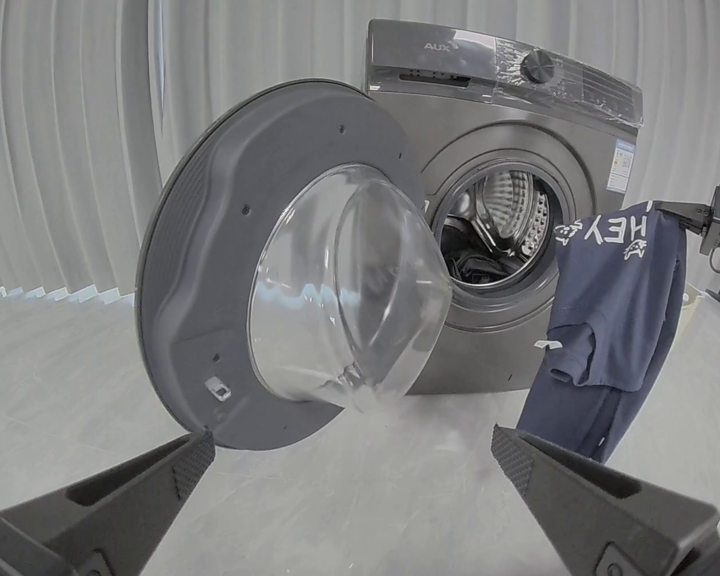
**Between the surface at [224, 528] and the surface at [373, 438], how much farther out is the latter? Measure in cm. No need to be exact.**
22 cm

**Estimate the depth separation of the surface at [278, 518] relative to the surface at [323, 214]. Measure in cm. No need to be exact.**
23 cm

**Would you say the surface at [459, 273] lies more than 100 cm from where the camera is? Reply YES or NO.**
NO

